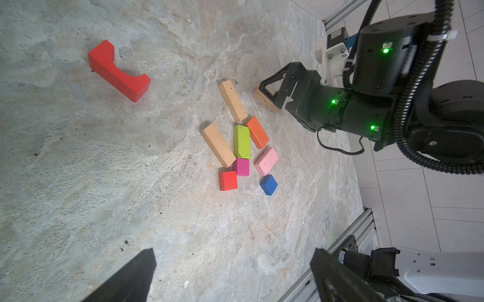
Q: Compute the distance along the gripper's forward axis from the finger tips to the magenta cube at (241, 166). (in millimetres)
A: 217 mm.
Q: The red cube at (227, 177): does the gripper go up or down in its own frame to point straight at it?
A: Down.
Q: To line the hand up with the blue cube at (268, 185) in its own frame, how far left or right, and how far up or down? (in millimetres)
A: Right by 76 mm / down by 113 mm.
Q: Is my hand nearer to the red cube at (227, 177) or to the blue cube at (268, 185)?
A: The red cube.
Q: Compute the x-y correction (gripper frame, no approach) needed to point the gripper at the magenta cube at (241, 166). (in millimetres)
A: Right by 18 mm / down by 63 mm.
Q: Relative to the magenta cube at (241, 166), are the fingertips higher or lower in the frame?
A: Lower.
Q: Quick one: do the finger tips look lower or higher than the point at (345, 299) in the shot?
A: Higher.
